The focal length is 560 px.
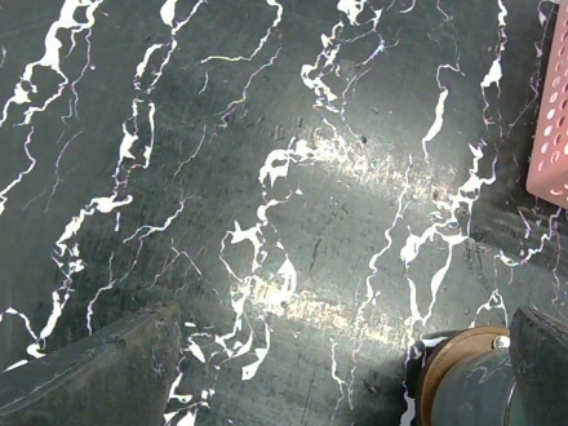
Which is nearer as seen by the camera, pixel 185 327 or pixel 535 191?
pixel 185 327

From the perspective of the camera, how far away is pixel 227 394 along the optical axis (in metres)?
0.33

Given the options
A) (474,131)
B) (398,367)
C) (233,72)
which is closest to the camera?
(398,367)

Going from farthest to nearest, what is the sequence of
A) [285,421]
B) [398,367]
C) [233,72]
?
1. [233,72]
2. [398,367]
3. [285,421]

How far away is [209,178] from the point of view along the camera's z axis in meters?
0.36

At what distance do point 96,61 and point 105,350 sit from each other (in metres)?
0.30

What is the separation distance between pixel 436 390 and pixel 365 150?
0.17 meters

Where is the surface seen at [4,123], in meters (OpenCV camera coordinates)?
(-0.160, -0.051, 0.347)

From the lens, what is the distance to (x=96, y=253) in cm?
33.6

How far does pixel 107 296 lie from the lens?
0.33 m

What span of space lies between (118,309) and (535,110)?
339mm

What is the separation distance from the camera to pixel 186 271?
343 mm

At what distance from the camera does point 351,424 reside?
33.6 centimetres

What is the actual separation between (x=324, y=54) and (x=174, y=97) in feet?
0.36

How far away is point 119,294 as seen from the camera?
0.33m

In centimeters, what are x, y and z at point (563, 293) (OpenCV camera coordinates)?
(20.7, 5.9, 38.9)

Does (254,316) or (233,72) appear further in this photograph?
(233,72)

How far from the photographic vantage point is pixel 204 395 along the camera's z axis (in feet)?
1.07

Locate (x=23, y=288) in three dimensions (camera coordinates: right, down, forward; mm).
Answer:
(-143, 42, 324)

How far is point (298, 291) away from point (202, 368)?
0.07 m

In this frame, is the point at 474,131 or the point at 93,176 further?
the point at 474,131

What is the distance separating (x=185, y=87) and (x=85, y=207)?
9.9 cm

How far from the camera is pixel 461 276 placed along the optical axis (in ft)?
1.24
